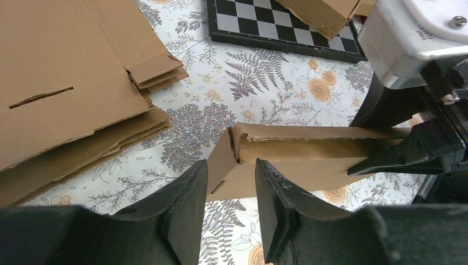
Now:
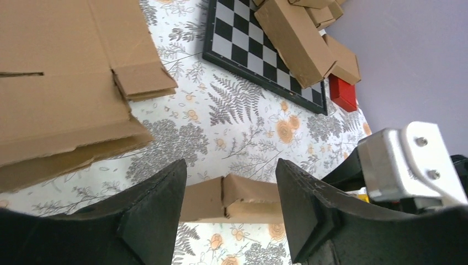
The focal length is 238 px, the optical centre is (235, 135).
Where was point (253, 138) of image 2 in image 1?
[283, 104]
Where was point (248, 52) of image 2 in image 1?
[256, 20]
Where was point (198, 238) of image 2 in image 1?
[244, 209]
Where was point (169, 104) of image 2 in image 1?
[189, 90]
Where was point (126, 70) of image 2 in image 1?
[138, 66]
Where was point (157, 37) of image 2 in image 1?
[164, 34]
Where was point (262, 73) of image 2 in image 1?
[278, 37]
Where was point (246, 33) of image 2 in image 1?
[251, 3]
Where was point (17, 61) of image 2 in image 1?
[52, 82]
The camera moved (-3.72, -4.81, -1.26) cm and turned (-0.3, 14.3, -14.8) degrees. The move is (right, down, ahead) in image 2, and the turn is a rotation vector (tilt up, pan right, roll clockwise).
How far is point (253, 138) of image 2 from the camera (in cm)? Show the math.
Same point in image 1: (283, 104)
Lens distortion: small
Corrected for the turn = (283, 104) rotated by (0.3, -14.3, 14.8) degrees = (230, 109)
Parallax in y = 109 - 138 = -29 px
Pixels from centre = 109 - 135 = -26 px
Depth = (focal length · move down - pixels from centre · move ahead) / parallax = (238 · (-4.81) - (-26) · (-1.26)) / (-29) = (-1144.78 - 32.76) / (-29) = -1177.54 / (-29) = 40.6 cm
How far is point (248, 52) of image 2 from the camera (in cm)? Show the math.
Same point in image 1: (256, 20)
Lens distortion: small
Corrected for the turn = (256, 20) rotated by (0.3, -14.3, 14.8) degrees = (226, 21)
Parallax in y = 21 - 52 = -31 px
Pixels from centre = 21 - 135 = -114 px
Depth = (focal length · move down - pixels from centre · move ahead) / parallax = (238 · (-4.81) - (-114) · (-1.26)) / (-31) = (-1144.78 - 143.64) / (-31) = -1288.42 / (-31) = 41.6 cm
